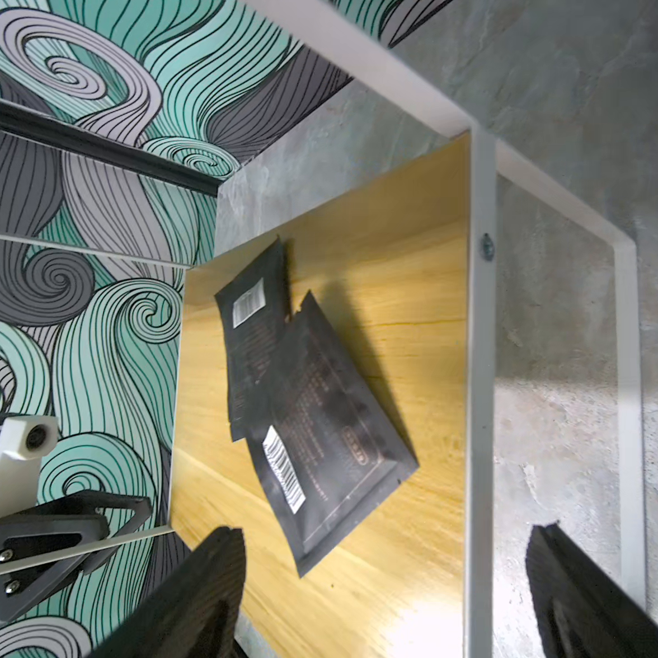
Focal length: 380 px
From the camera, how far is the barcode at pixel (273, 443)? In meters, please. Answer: 0.182
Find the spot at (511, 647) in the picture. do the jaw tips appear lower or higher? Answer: higher
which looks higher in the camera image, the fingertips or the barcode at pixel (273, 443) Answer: the barcode at pixel (273, 443)
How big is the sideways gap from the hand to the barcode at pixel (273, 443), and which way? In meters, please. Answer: 0.051 left
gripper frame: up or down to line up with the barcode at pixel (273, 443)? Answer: down
